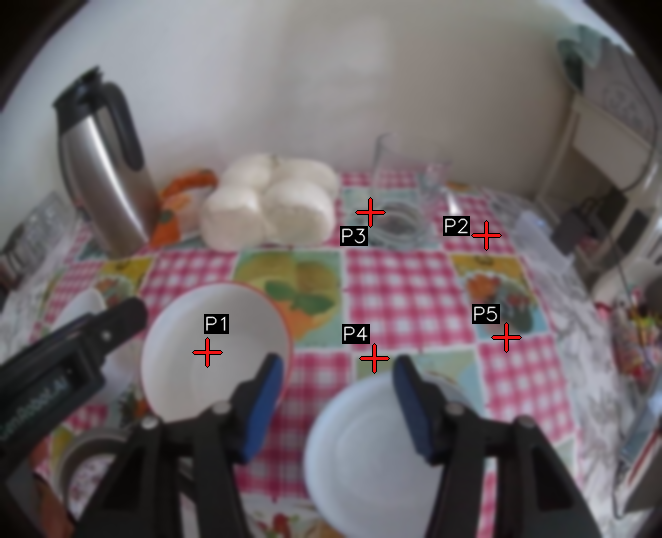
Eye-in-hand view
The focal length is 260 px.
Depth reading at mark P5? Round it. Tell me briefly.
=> That's 22 centimeters.
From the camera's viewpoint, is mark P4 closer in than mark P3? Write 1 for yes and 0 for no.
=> 1
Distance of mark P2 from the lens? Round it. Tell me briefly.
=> Estimated at 31 centimeters.
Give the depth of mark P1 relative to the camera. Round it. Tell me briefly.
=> I'd estimate 20 centimeters.
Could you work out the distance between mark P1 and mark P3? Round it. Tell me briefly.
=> Just about 23 centimeters.
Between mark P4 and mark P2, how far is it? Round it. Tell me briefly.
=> 25 centimeters or so.
